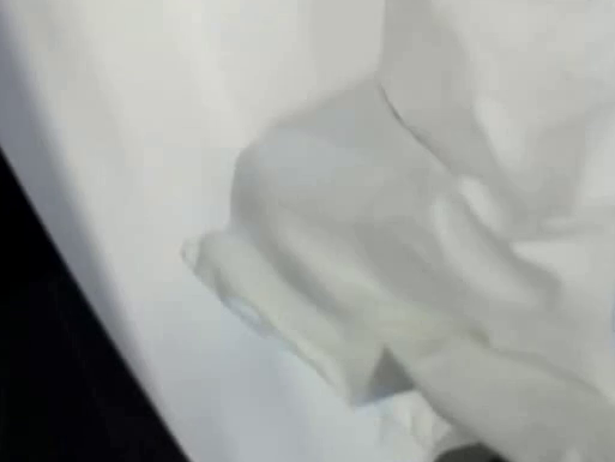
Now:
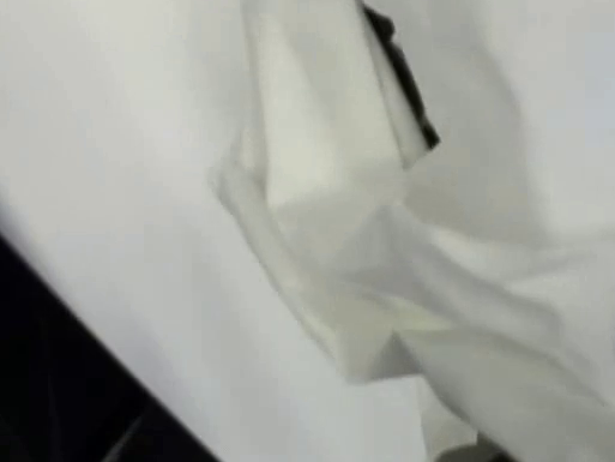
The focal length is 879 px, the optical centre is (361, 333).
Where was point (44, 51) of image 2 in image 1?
[200, 200]
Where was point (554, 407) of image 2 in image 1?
moved
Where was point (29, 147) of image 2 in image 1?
[165, 275]
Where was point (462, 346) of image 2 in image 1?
moved
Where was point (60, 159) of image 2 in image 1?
[190, 290]
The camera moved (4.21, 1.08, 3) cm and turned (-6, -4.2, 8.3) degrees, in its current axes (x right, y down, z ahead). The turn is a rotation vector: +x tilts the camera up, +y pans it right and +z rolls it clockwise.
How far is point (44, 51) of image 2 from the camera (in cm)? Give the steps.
Match in image 1: (200, 200)
Lens distortion: small
Corrected for the turn = (200, 200) rotated by (6, 4.2, -8.3) degrees = (239, 127)
Shift in x = 239 - 44 = 195 px
Pixels from centre = 239 - 361 = -122 px
Depth = (focal length · move right - pixels from centre · move ahead) / shift = (879 · 4.21 - (-122) · 3) / 195 = (3700.59 - (-366)) / 195 = 4066.59 / 195 = 20.9 cm
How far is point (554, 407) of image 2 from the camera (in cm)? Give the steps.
Match in image 1: it moved, so can't triangulate
Estimated depth ≈ 12.7 cm
